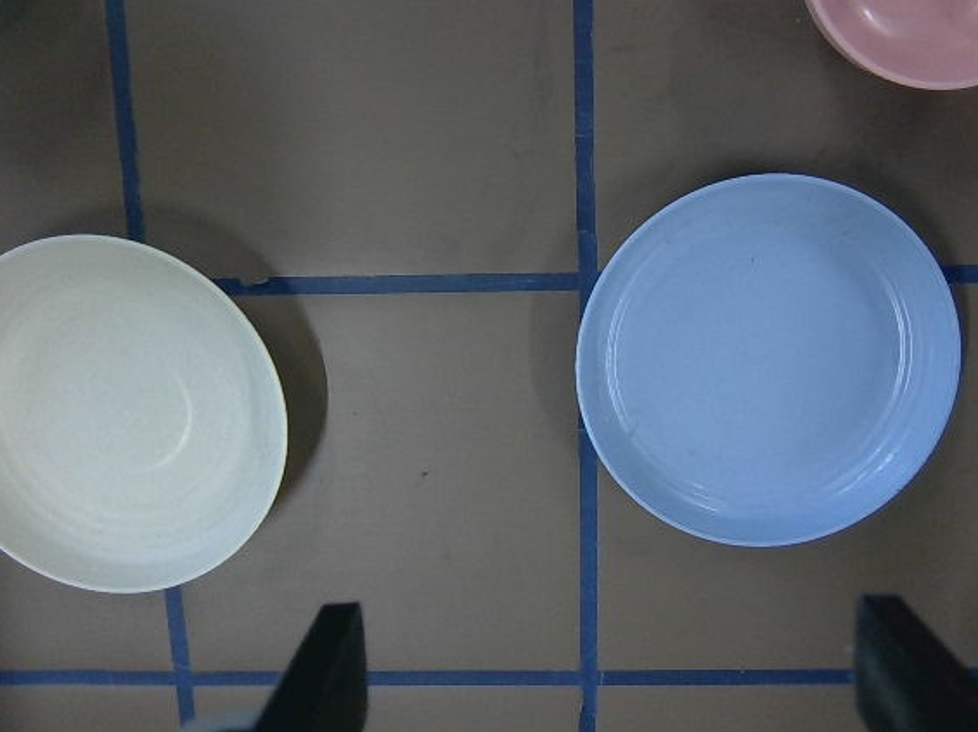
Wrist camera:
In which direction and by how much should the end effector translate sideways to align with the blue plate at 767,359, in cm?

11.0cm right, approximately.

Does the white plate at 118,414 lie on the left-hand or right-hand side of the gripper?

Left for the white plate at 118,414.

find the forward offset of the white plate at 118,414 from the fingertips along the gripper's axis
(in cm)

Approximately 29.4cm.

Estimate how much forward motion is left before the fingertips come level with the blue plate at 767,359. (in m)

About 0.287m along the axis.

